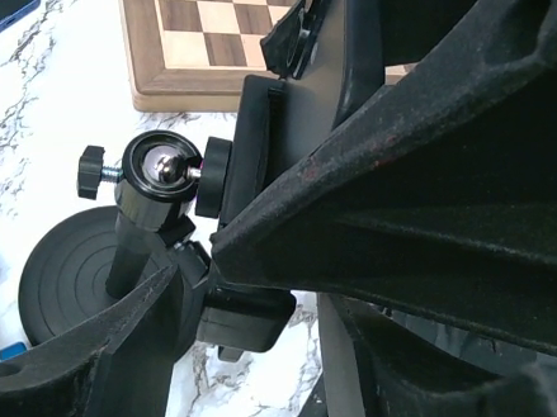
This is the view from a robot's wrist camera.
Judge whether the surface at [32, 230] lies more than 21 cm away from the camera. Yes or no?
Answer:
yes
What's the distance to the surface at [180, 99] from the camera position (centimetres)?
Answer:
36.0
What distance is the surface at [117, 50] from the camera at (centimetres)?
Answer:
37.6
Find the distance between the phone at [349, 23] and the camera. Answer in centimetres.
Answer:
9.8
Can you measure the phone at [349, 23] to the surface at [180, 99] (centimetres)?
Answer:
27.8
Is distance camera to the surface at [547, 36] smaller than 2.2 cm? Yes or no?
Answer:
no
